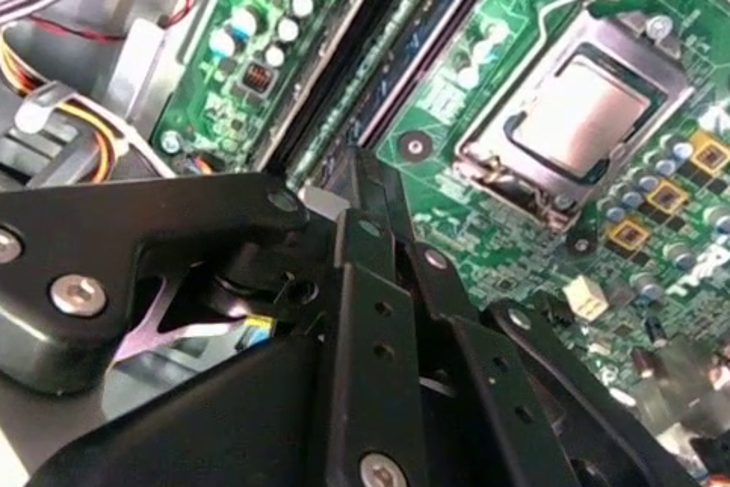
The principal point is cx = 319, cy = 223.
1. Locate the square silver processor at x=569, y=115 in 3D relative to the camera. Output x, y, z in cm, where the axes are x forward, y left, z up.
[19.1, -8.0, 3.5]
